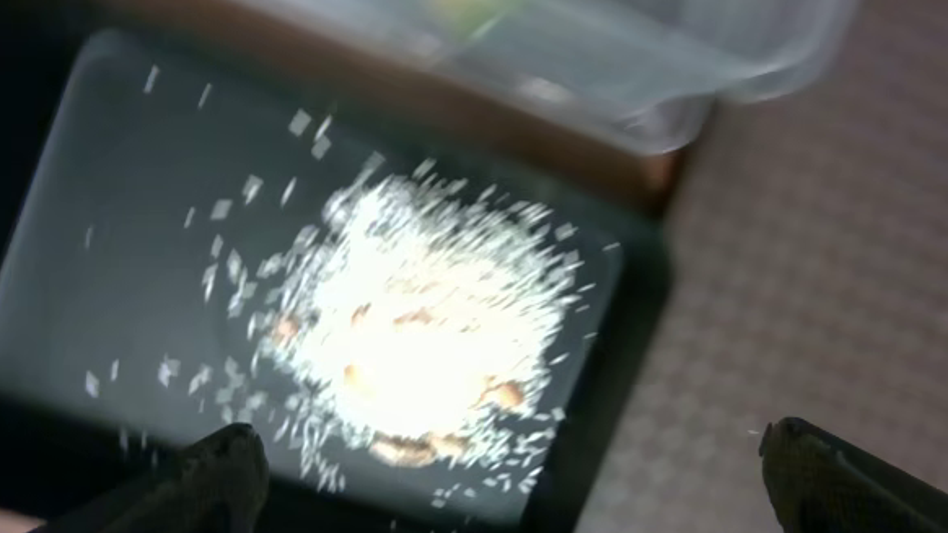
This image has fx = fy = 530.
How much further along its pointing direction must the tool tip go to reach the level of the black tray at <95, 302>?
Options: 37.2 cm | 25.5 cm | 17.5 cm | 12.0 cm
12.0 cm
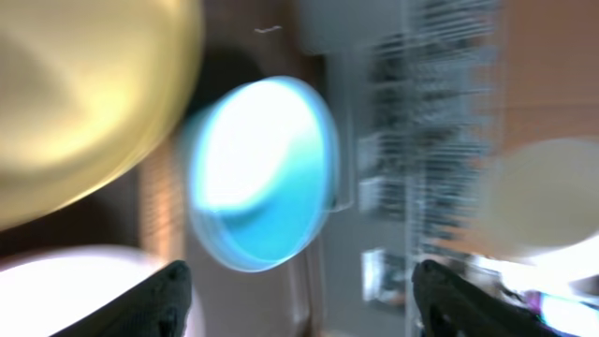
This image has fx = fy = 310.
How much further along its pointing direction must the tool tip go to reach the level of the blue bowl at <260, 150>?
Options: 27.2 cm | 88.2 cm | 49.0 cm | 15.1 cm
15.1 cm
